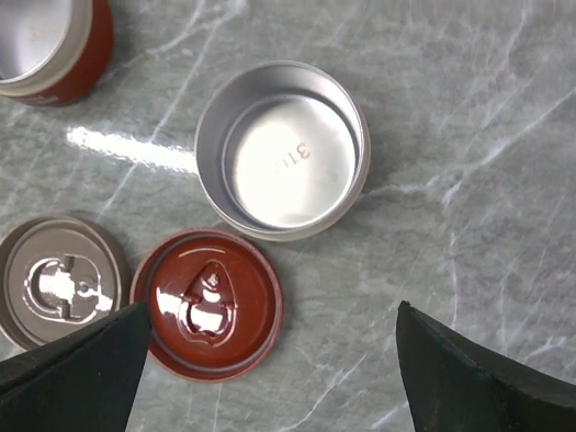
(1) Compare the red lid seen at x=213, y=293 and the brown lid seen at x=59, y=273: which is nearer the fingertips? Reply in plain English.
Solution: The red lid is the nearer one.
